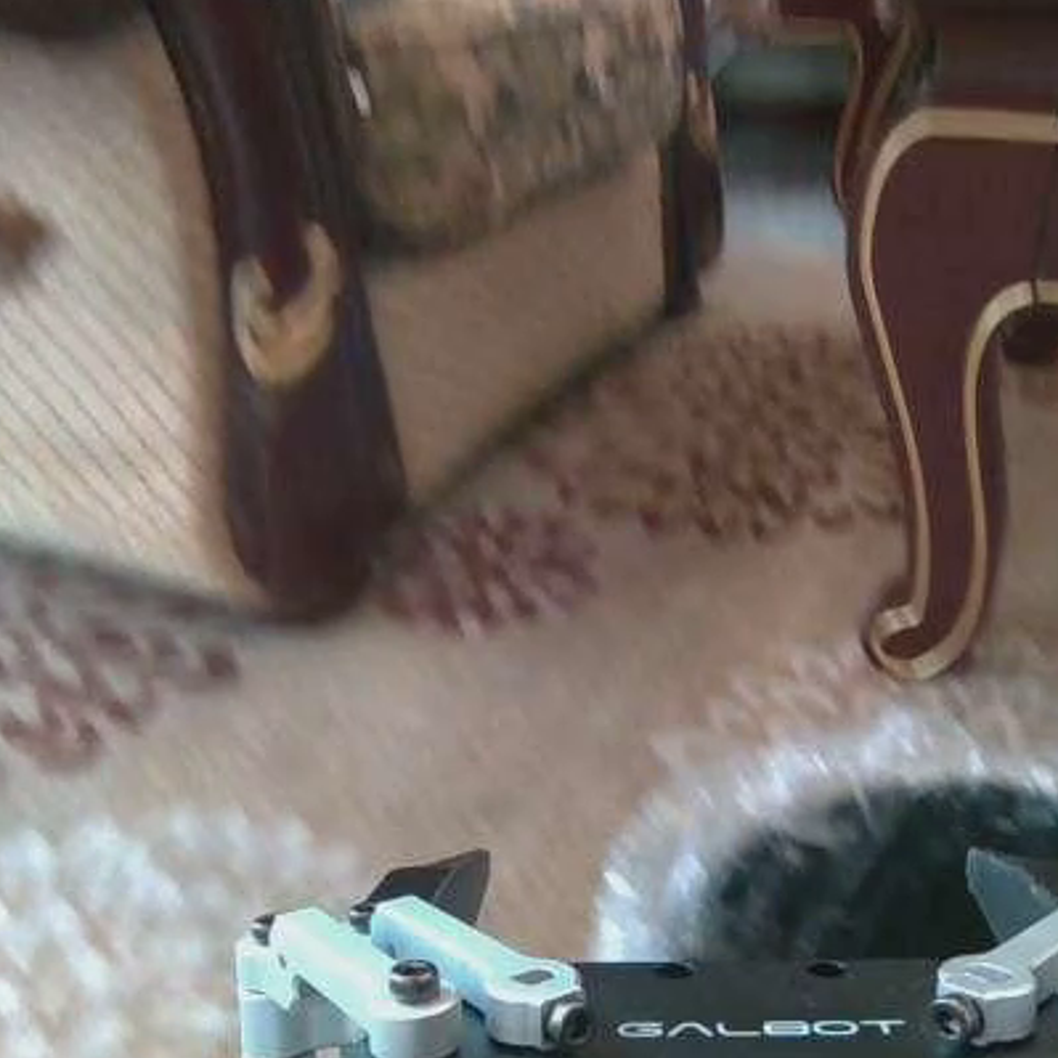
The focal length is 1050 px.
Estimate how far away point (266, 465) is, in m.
0.796
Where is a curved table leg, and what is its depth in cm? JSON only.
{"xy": [947, 221], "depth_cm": 64.3}
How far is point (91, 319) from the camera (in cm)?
76.8
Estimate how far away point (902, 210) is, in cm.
64.9
